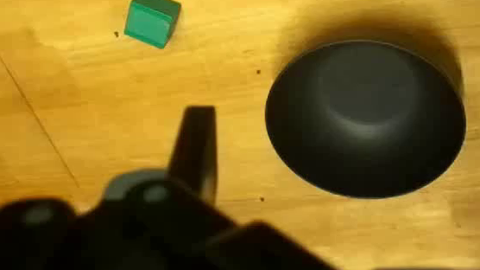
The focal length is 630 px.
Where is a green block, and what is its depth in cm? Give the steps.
Pixel: (154, 9)
Endpoints: (129, 9), (173, 27)
Size in pixels = sqrt((173 - 129)^2 + (27 - 9)^2) = 48 px
Real size ≈ 4.5 cm
Distance = focal length * real size / size in pixels = 630 * 4.5 / 48 = 59.1 cm
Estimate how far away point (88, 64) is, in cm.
64.8
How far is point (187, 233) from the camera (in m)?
0.102
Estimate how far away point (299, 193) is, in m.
0.685
